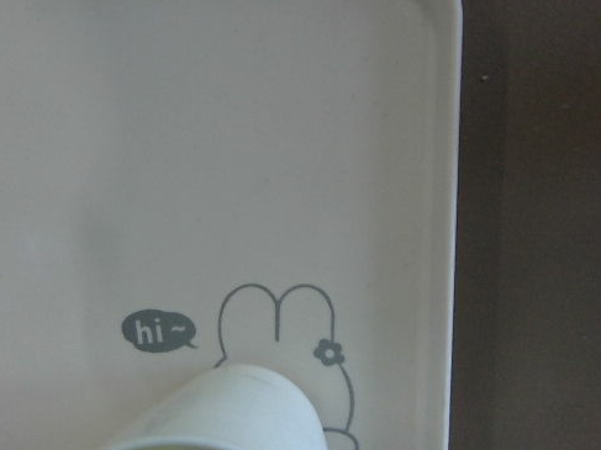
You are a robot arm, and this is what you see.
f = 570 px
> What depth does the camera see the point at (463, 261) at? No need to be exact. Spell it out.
one hundred ninety-six millimetres
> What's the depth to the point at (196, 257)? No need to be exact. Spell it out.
two hundred seven millimetres
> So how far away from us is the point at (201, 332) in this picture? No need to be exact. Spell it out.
two hundred nine millimetres
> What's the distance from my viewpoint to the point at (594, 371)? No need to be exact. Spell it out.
one hundred ninety-three millimetres
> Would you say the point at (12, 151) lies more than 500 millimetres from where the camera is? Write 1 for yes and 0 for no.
0
